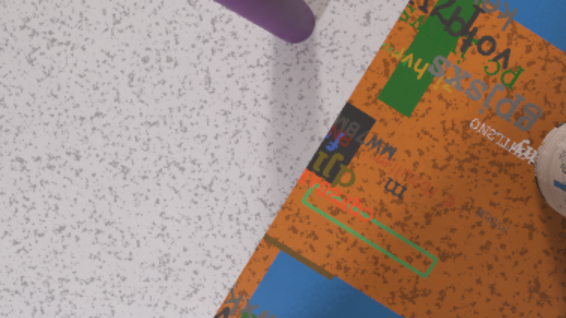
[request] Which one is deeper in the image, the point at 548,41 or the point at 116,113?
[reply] The point at 116,113.
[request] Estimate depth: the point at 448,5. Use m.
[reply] 0.35 metres.
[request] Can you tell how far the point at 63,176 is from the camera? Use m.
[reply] 1.36 metres.
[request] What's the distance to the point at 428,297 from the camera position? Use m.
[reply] 0.38 metres.
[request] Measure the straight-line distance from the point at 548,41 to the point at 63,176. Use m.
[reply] 1.21 metres.
